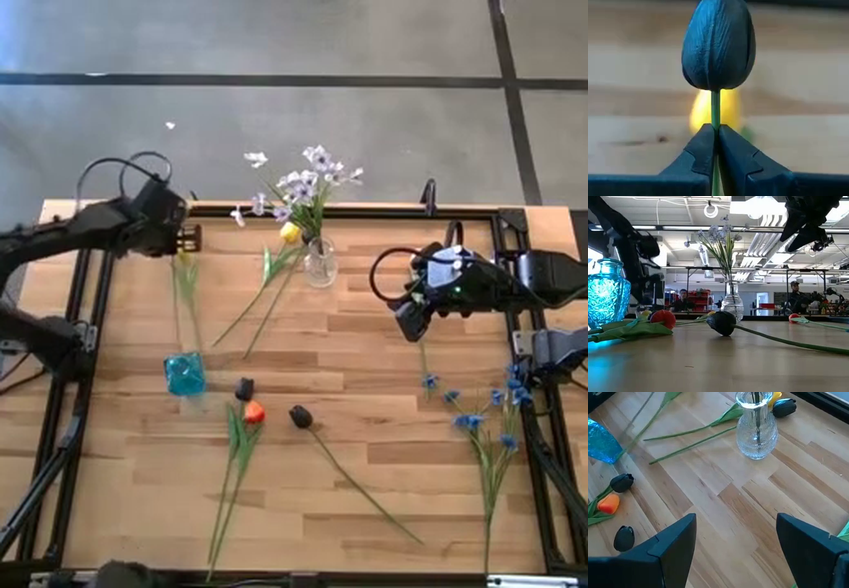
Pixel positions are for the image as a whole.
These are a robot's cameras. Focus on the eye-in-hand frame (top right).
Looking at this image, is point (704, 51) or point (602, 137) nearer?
point (704, 51)

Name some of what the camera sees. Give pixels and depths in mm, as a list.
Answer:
- dark purple tulip (719, 40): 87 mm

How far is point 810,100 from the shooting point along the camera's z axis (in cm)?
19.8

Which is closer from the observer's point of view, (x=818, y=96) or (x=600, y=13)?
(x=600, y=13)

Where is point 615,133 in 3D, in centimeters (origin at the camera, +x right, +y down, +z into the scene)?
(-7.9, 2.7, 15.0)

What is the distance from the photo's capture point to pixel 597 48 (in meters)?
0.152

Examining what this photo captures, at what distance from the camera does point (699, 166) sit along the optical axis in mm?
63

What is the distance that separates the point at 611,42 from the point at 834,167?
22.3 cm

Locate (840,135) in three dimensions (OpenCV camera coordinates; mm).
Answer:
(114, 35, 203)

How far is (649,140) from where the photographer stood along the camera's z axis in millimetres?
157

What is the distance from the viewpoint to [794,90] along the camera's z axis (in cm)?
19.5

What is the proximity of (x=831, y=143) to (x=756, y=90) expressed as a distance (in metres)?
0.087

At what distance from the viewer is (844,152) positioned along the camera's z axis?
20.3cm

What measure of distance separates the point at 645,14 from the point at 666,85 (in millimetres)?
62

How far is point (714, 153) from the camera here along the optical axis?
3.12 inches

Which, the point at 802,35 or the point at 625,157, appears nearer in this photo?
the point at 625,157

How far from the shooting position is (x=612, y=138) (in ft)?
0.490

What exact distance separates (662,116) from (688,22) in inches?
3.25
